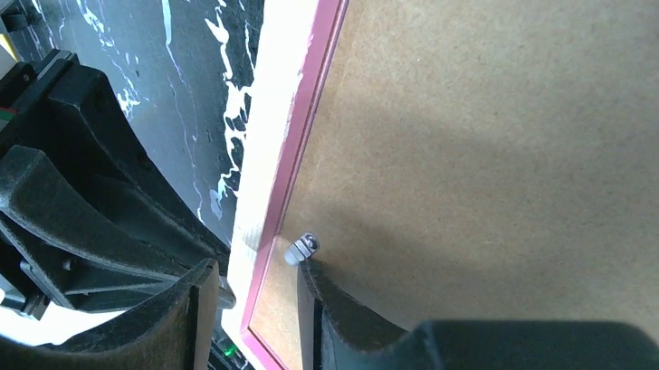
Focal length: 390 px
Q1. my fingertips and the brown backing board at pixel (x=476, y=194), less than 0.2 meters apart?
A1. yes

